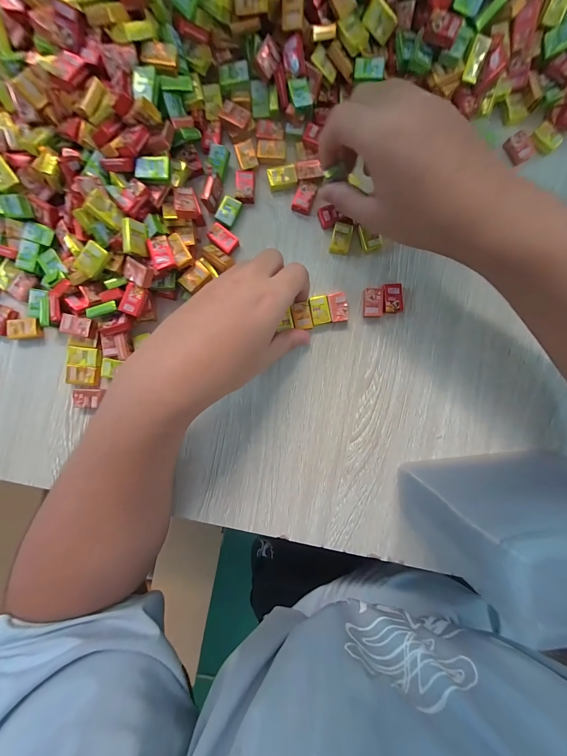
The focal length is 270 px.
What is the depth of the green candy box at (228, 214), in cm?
24.7
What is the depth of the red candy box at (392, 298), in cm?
24.9
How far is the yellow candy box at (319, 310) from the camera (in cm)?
24.6
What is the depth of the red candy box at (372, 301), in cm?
24.9
